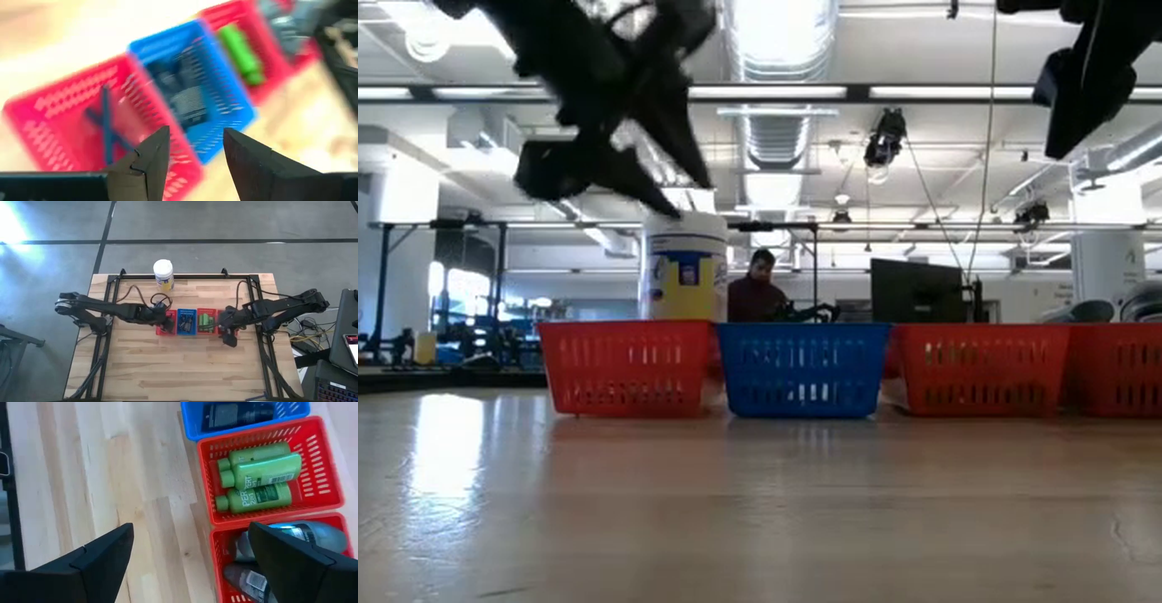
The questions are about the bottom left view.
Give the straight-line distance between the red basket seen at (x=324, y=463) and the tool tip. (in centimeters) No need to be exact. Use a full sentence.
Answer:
From the end effector fingertips to the red basket seen at (x=324, y=463) it is 21 centimeters.
